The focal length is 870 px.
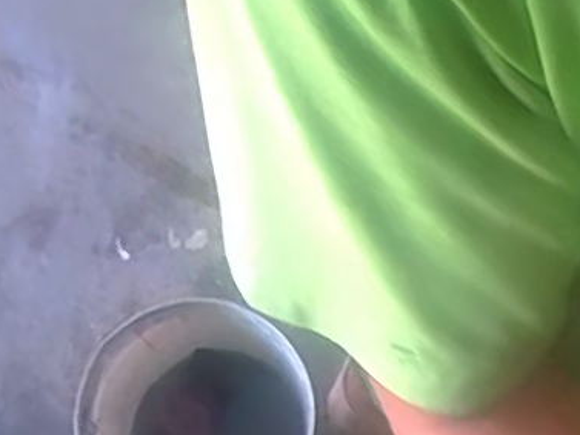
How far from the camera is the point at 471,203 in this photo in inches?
9.78

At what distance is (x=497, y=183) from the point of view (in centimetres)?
24.5

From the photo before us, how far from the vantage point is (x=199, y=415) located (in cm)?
128.5

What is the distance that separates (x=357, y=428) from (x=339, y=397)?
6.1cm

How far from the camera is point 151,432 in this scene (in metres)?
1.273

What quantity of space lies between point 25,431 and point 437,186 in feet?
4.328

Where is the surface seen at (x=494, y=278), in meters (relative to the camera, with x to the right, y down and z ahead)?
(0.065, 0.019, 0.270)

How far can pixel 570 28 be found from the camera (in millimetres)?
198

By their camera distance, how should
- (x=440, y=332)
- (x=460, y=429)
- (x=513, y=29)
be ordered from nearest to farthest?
(x=513, y=29), (x=440, y=332), (x=460, y=429)

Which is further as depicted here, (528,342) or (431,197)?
(528,342)

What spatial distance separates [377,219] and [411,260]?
0.019 m

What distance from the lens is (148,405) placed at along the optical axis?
1.318 m

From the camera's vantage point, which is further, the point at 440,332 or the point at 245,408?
the point at 245,408

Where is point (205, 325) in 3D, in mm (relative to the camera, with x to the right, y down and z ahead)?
(-119, 152, 1229)

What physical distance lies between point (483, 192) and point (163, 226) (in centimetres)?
134.8

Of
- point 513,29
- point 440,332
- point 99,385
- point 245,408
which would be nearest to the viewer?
point 513,29

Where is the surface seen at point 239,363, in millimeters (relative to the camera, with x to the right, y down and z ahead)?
(-78, 225, 1333)

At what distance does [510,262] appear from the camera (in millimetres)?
265

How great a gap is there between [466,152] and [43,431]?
4.333ft

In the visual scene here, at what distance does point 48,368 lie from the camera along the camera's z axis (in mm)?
1485

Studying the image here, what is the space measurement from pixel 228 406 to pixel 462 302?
3.490 feet

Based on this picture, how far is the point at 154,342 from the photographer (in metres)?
1.235
